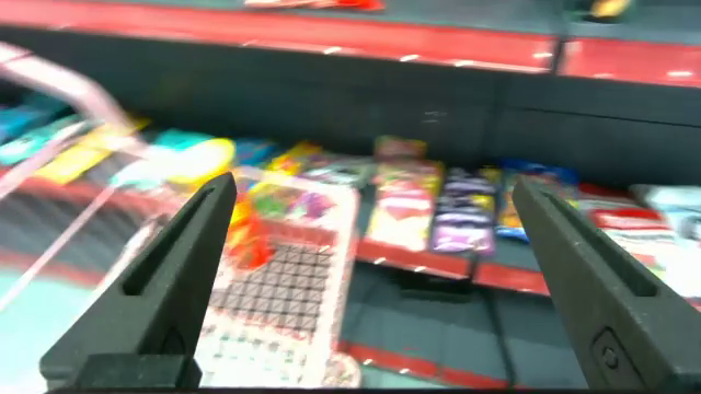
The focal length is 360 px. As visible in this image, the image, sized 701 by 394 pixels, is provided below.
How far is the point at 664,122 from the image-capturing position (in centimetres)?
71.0

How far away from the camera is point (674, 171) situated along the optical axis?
2.555 ft

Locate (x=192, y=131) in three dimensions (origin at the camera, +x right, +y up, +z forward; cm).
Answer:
(-45.9, 21.5, 103.5)

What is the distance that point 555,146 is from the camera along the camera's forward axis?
800 mm

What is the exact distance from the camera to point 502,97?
752mm

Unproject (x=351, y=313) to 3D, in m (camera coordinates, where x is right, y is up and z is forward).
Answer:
(0.003, -0.318, 1.050)

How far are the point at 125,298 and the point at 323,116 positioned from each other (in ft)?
2.801

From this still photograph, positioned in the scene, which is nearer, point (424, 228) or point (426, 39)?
point (426, 39)

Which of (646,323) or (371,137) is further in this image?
(371,137)

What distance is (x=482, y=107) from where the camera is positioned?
30.64 inches

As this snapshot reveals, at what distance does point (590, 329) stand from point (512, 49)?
1.316 ft

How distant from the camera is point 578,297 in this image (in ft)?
0.301

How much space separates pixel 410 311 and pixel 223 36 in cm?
85.8

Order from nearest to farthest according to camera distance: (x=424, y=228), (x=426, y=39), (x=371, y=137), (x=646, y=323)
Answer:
1. (x=646, y=323)
2. (x=426, y=39)
3. (x=424, y=228)
4. (x=371, y=137)

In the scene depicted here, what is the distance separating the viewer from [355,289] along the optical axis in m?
1.100

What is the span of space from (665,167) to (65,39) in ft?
4.841

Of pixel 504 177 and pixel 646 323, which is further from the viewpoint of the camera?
pixel 504 177

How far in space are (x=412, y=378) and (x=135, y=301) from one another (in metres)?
1.082

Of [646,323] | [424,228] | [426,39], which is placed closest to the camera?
[646,323]

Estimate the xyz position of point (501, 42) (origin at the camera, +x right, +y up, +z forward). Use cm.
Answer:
(17.3, 18.7, 40.5)

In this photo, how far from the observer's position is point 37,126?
103.8 cm

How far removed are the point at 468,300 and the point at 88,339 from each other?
1.111 m

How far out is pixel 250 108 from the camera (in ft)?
3.064
